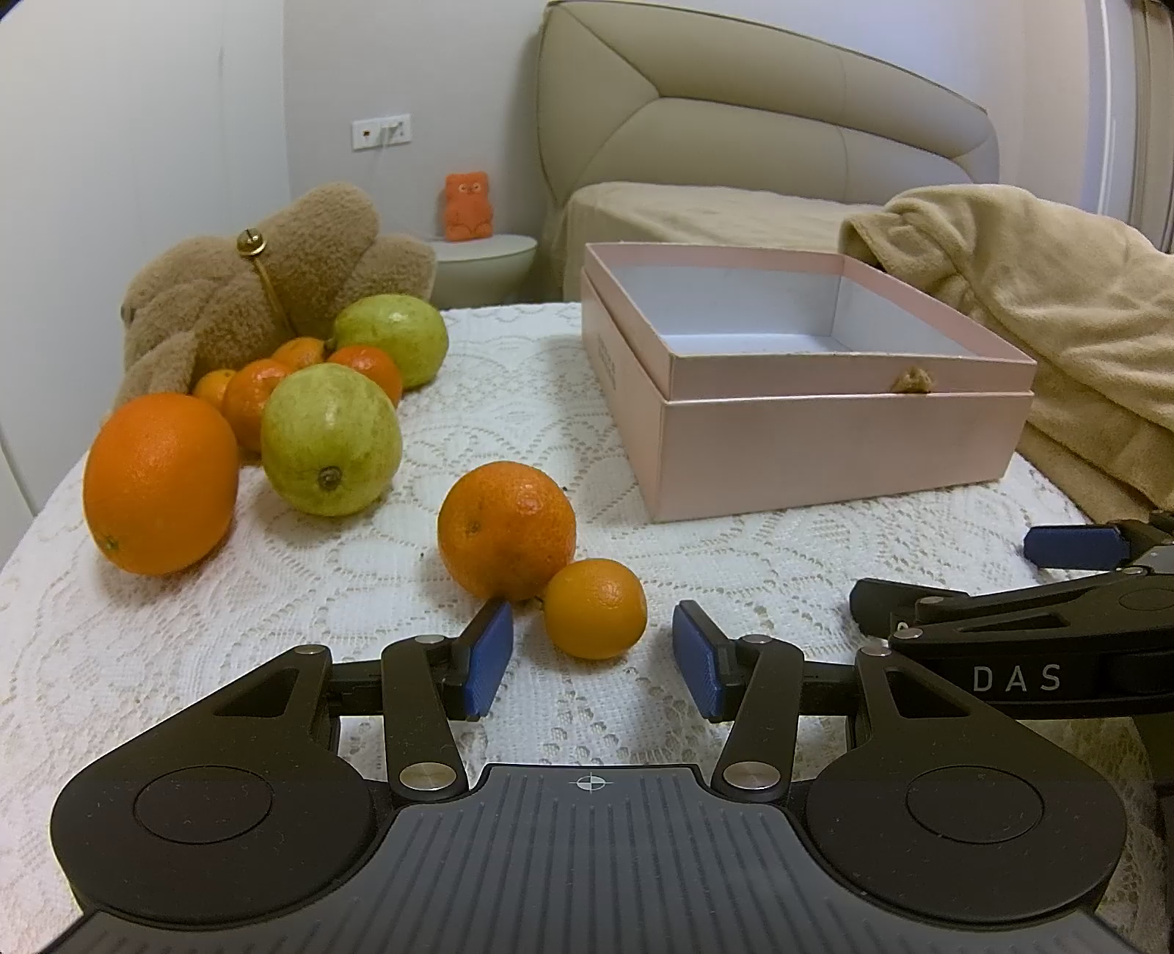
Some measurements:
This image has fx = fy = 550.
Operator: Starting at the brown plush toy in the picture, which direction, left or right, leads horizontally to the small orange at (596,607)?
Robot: Right.
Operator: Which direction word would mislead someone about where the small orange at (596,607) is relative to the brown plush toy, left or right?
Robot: Left.
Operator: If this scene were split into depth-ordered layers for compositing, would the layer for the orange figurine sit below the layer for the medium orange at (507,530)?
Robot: Yes.
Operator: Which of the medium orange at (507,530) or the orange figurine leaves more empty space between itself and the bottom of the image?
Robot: The orange figurine.
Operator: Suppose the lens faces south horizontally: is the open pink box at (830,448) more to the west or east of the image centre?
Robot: West.
